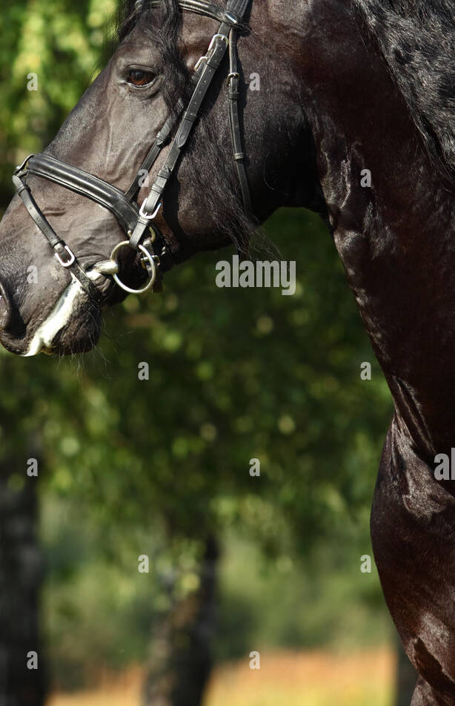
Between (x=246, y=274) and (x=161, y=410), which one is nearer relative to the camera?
(x=246, y=274)

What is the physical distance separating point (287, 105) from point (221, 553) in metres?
9.62

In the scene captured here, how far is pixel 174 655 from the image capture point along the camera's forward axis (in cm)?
1175

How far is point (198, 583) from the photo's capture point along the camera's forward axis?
1037 centimetres

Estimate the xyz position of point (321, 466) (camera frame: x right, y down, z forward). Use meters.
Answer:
(0.71, 0.86, 8.33)

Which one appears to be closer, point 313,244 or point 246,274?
point 246,274

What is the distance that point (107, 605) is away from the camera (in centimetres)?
1760

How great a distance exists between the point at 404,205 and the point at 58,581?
9616mm

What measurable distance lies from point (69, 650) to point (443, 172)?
25931 millimetres

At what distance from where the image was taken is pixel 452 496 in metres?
3.15

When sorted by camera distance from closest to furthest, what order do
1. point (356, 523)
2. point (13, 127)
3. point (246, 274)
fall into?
point (246, 274) < point (13, 127) < point (356, 523)

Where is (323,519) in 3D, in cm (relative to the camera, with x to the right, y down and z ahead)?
(84, 146, 970)

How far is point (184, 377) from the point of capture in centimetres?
822

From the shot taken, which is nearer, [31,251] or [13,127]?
[31,251]

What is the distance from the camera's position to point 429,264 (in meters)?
3.00

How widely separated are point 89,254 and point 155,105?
0.45 m

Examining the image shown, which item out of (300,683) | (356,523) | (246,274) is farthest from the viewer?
(300,683)

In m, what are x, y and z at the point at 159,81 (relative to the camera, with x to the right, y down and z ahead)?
(-0.19, -0.75, 3.02)

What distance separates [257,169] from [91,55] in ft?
14.1

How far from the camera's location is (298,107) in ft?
9.92

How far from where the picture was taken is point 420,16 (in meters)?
3.00

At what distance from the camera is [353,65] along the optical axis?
2.99 m

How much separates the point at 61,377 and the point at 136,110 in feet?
17.4
